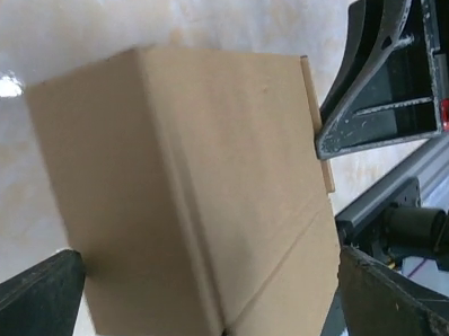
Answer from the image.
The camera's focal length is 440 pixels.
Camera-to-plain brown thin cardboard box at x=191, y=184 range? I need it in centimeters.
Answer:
13cm
